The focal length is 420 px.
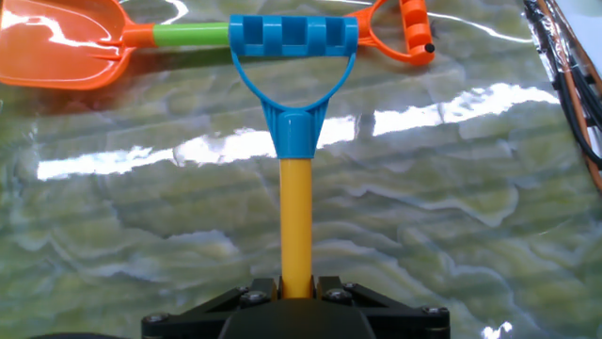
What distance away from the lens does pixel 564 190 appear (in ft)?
1.164

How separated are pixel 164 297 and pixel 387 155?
0.219 metres

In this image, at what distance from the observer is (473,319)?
32.4 centimetres

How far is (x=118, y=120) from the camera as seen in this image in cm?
39.5

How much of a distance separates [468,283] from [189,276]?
0.727ft

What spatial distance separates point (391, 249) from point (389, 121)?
0.115 m

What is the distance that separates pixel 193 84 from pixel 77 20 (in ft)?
0.421

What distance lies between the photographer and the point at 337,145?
377mm

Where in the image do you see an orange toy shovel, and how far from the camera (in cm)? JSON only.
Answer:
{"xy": [65, 46], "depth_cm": 40.2}

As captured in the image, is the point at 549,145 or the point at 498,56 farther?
the point at 498,56

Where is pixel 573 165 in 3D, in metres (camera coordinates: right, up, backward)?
(0.228, 0.000, -0.362)

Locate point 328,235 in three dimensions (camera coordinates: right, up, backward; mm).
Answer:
(21, -58, -350)

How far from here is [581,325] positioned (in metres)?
0.319

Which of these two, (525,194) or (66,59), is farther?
(66,59)

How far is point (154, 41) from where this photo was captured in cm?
39.1

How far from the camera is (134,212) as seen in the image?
14.36 inches

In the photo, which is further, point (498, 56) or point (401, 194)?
point (498, 56)

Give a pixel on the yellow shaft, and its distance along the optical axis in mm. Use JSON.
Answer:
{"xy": [296, 221], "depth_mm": 155}

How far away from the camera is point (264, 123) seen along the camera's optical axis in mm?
387
